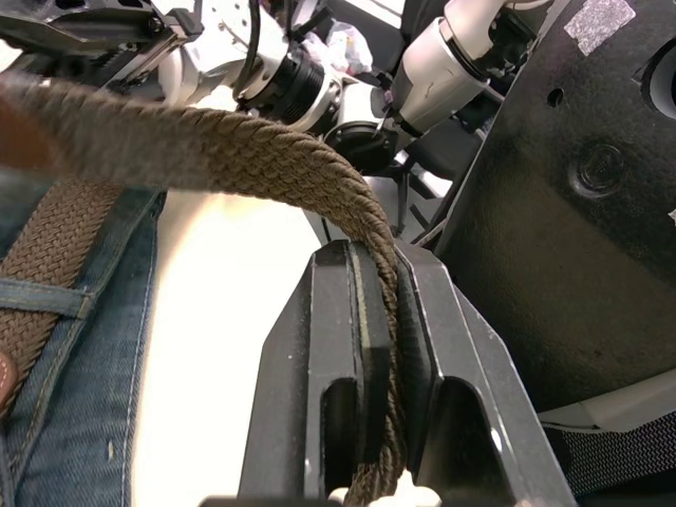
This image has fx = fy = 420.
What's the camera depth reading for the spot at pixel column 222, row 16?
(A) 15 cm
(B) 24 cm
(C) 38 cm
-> B
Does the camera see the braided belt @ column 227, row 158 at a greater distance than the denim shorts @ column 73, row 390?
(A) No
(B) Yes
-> A
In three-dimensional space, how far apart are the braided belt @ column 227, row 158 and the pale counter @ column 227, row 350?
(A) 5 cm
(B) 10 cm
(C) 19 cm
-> C
